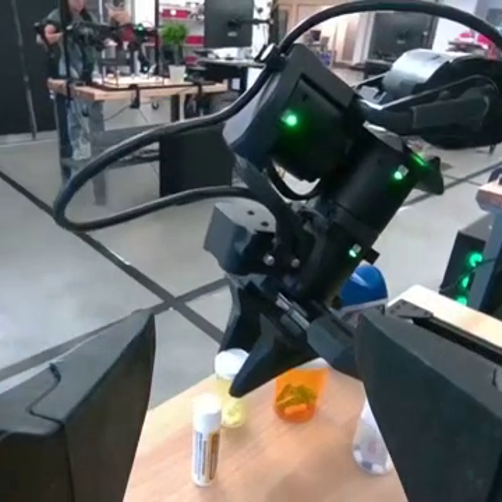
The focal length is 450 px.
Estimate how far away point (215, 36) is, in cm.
388.9
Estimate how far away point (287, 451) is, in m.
0.351
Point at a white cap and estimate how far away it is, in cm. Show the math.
Location: (207, 403)
Edges: (207, 393), (207, 431)
Size in pixels = 431 - 393 = 38 px
Actual size ≈ 2.4 cm
Distance = focal length * actual size / size in pixels = 450 * 2.4 / 38 = 28.4 cm
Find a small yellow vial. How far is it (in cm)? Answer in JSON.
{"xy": [230, 357], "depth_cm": 34.6}
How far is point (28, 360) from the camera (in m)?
1.859
